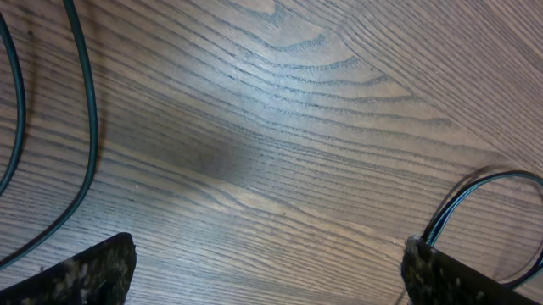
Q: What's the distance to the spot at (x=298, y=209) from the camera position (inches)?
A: It's roughly 8.7 inches from the lens.
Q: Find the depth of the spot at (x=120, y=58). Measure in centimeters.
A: Around 15.8 centimeters.
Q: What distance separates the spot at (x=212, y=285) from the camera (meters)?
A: 0.218 meters from the camera.
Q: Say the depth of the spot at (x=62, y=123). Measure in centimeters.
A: It's roughly 15.8 centimeters from the lens.
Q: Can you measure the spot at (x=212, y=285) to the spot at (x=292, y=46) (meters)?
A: roughly 0.190 meters
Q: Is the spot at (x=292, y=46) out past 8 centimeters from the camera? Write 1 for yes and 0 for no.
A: 1
